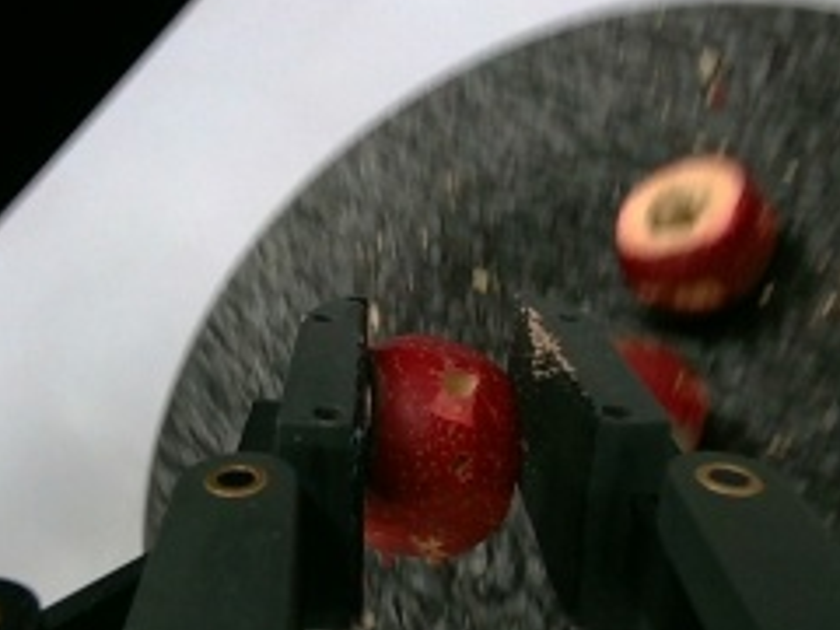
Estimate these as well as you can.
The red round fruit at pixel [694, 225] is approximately 28 mm in width.
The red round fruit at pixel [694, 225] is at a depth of 144 mm.
